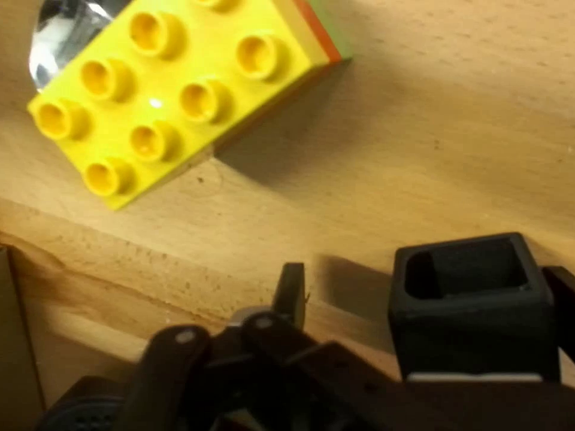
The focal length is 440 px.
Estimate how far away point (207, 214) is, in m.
0.174
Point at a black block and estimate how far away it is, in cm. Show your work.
Pixel: (470, 300)
Edges: (389, 321), (553, 305)
Span in pixels = √((553 - 389)² + (321 - 305)²) = 165 px
Real span ≈ 4.5 cm
Distance from the camera = focal length × real span / span in pixels = 440 × 4.5 / 165 = 12.0 cm
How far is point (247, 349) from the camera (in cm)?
10.9
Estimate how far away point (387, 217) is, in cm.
16.0
